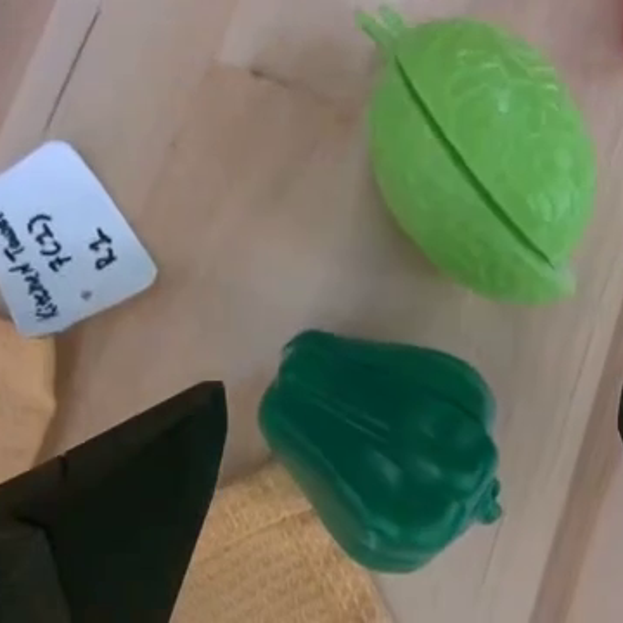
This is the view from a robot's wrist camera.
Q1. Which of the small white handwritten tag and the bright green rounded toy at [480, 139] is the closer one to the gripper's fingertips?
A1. the bright green rounded toy

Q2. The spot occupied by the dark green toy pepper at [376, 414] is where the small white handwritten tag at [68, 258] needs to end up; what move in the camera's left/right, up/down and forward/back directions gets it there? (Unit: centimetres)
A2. 8.1 centimeters right, then 3.5 centimeters down, then 3.1 centimeters back

